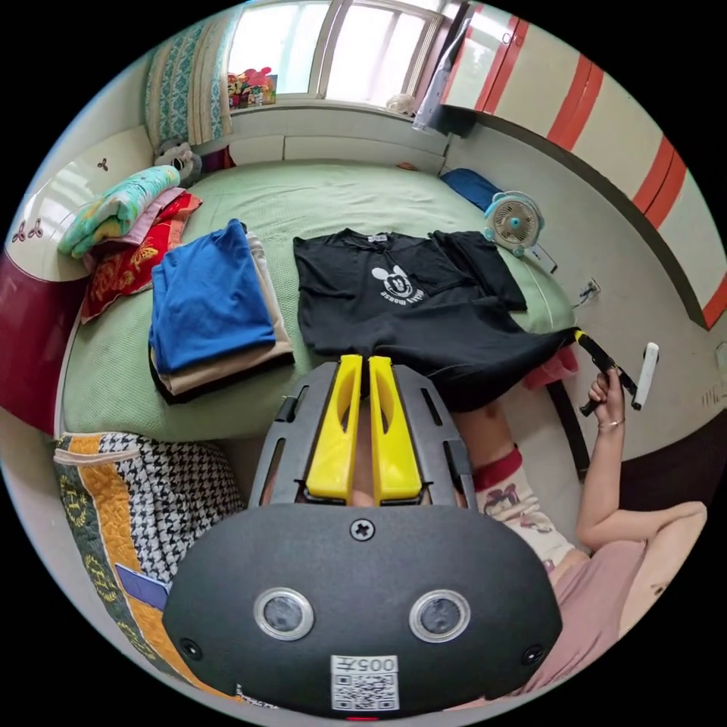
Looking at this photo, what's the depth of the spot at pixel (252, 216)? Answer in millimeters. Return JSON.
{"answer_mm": 538}
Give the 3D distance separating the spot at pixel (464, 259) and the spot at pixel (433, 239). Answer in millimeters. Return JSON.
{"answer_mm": 134}
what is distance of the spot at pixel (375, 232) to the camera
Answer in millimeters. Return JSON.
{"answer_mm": 578}
